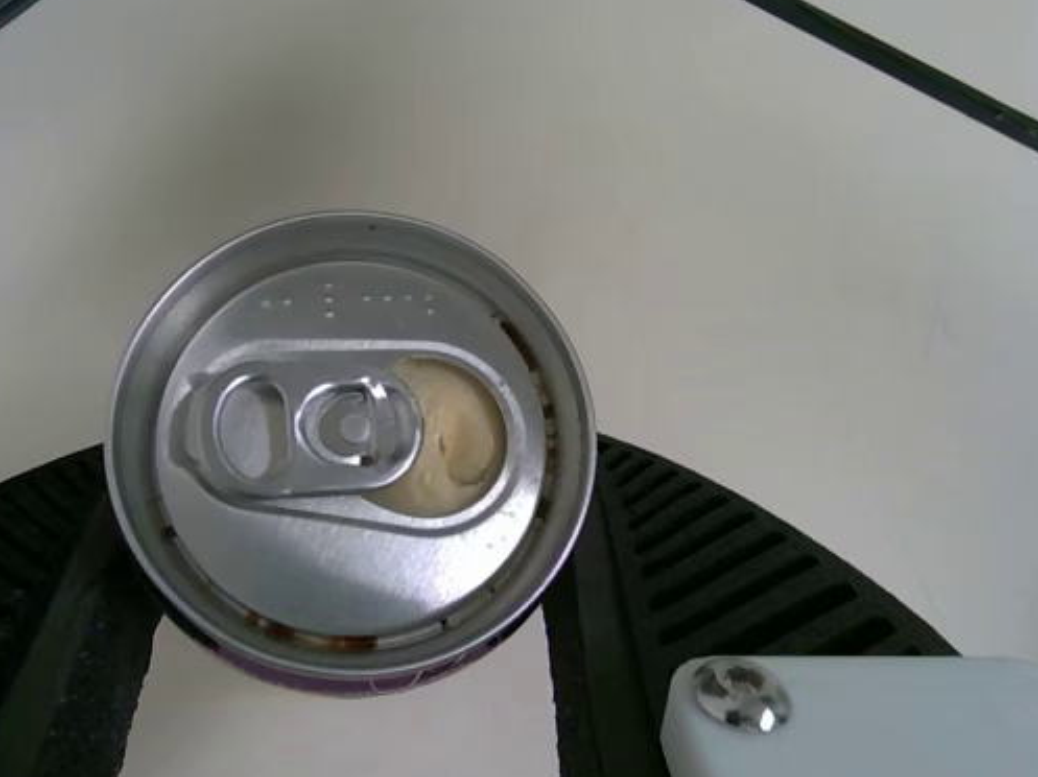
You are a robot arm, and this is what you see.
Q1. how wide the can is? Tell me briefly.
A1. A grasp on the can requires a jaw opening of about 6.1 cm.

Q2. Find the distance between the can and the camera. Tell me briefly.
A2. The can appears at a camera distance of 10.3 cm.

